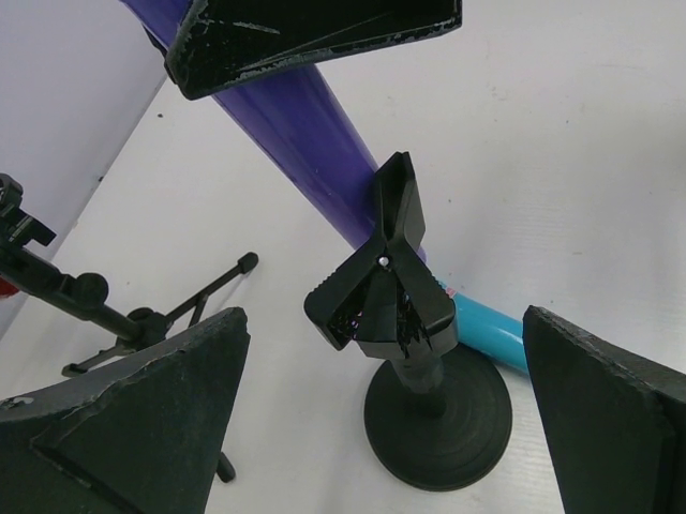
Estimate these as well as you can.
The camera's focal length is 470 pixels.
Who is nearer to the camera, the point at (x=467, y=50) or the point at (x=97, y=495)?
the point at (x=97, y=495)

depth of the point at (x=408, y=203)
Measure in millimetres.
171 mm

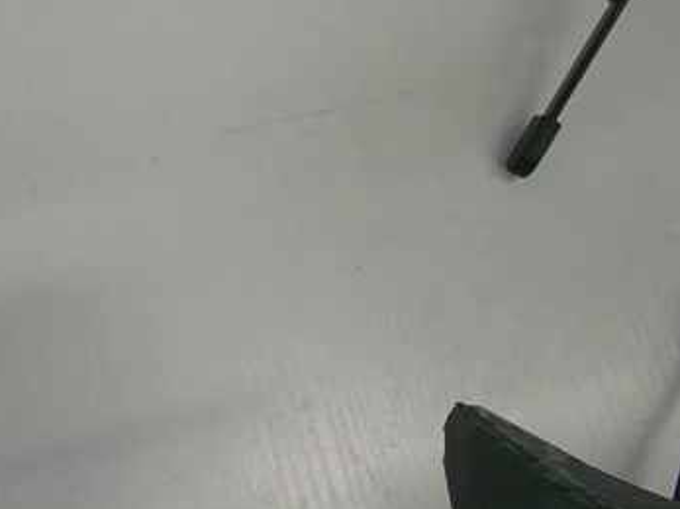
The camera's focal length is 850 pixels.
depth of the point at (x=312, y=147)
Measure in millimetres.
297 mm

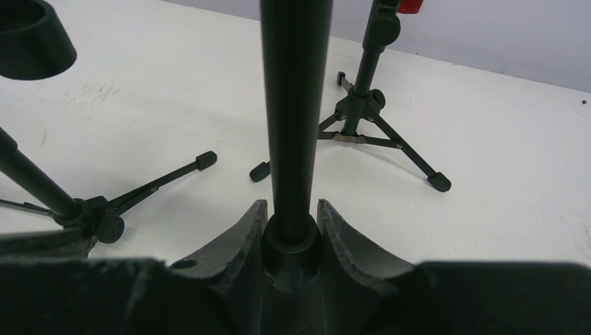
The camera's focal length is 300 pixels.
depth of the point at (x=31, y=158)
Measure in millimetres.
302 mm

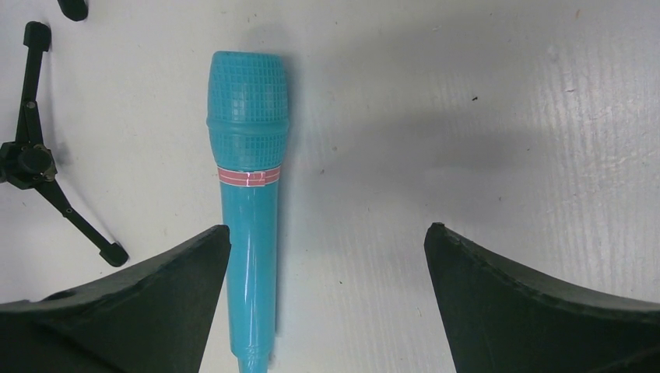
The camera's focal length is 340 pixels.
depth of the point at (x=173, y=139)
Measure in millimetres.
253 mm

